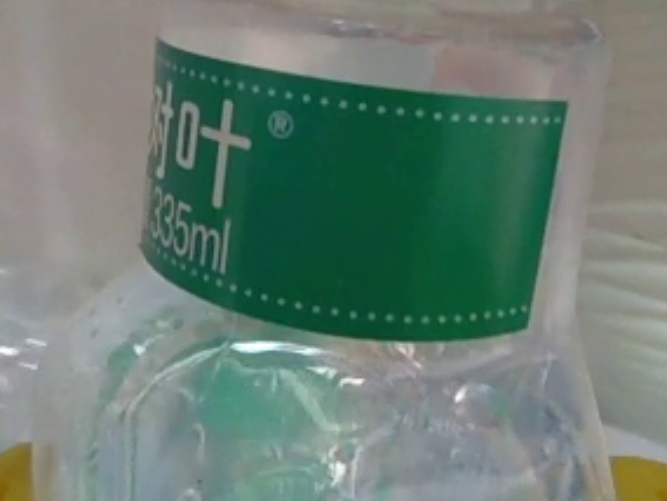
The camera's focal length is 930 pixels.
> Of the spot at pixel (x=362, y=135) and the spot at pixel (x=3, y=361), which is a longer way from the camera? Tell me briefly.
Probably the spot at pixel (x=3, y=361).
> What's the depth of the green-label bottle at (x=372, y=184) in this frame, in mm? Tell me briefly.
Looks like 77 millimeters.
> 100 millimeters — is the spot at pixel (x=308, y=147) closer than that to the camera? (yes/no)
yes
